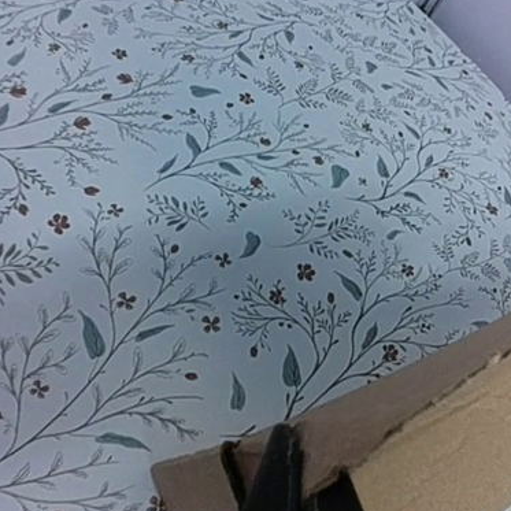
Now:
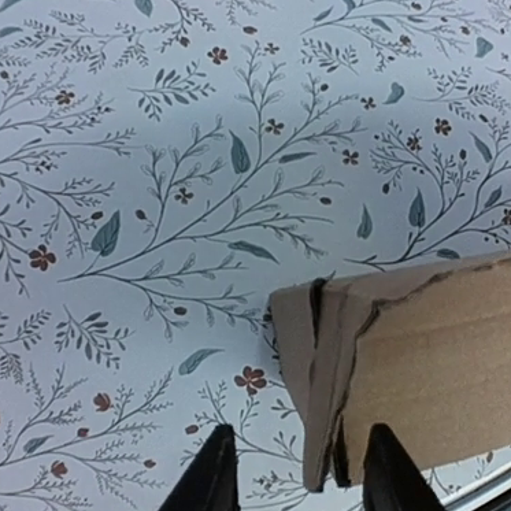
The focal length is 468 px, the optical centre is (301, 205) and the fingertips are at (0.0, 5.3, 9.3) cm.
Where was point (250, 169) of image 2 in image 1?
[105, 352]
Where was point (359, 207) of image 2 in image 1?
[228, 377]
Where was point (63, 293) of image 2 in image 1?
out of view
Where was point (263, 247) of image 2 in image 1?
[133, 436]
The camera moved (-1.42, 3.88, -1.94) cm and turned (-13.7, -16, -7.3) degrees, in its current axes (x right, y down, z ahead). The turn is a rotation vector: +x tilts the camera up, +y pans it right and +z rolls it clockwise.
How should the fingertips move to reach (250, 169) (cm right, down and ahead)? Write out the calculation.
Same point in image 1: (105, 352)
Lens distortion: too large to triangulate
Depth by eye ≈ 33.7 cm
Right of the camera = (x − centre x) × depth / focal length = (250 − 301) × 33.7 / 468 = -3.7 cm
Down from the camera = (y − centre y) × depth / focal length = (169 − 205) × 33.7 / 468 = -2.6 cm
Offset = (right, down, depth) − fingertips = (-3.7, -2.6, 33.7) − (0.0, 5.3, 9.3) = (-3.7, -7.9, 24.4) cm
Would the fingertips close on that exact spot? no
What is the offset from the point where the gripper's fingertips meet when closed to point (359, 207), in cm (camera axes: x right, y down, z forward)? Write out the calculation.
Same point in image 1: (228, 377)
Lens distortion: too large to triangulate
Depth by eye ≈ 34.4 cm
Right of the camera = (x − centre x) × depth / focal length = (359 − 301) × 34.4 / 468 = 4.3 cm
Down from the camera = (y − centre y) × depth / focal length = (207 − 205) × 34.4 / 468 = 0.1 cm
Offset = (right, down, depth) − fingertips = (4.3, 0.1, 34.4) − (0.0, 5.3, 9.3) = (4.3, -5.2, 25.1) cm
Would the fingertips close on that exact spot? no
